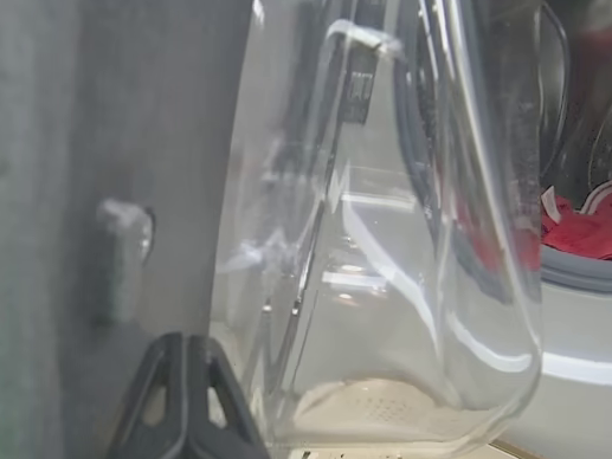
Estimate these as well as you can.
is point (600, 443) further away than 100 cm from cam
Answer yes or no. No
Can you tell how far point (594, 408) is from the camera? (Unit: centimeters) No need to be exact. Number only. 52
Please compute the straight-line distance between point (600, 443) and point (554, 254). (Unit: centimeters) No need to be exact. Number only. 18
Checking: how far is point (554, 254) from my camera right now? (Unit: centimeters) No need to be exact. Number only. 50
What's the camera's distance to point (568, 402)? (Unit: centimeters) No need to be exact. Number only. 52
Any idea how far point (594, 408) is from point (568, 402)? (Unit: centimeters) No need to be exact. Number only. 2
